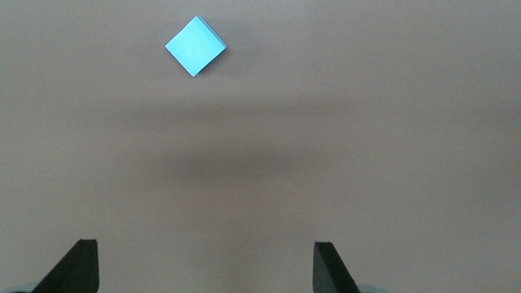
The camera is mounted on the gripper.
fingertip approach distance the small sky-blue matte foam cube at (196, 44) (centimetres)	36.0
the small sky-blue matte foam cube at (196, 44) lateral side vs the fingertips	left
Image vertical correction to aim the gripper at the small sky-blue matte foam cube at (196, 44)	up
